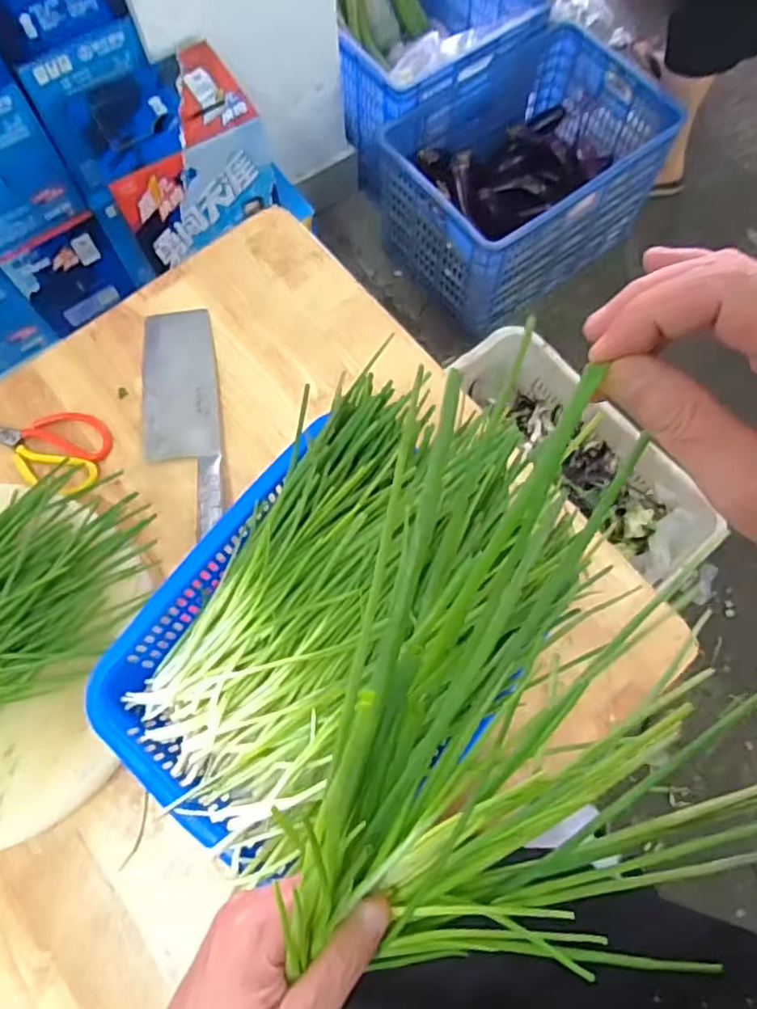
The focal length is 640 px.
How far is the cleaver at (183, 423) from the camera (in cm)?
76.6
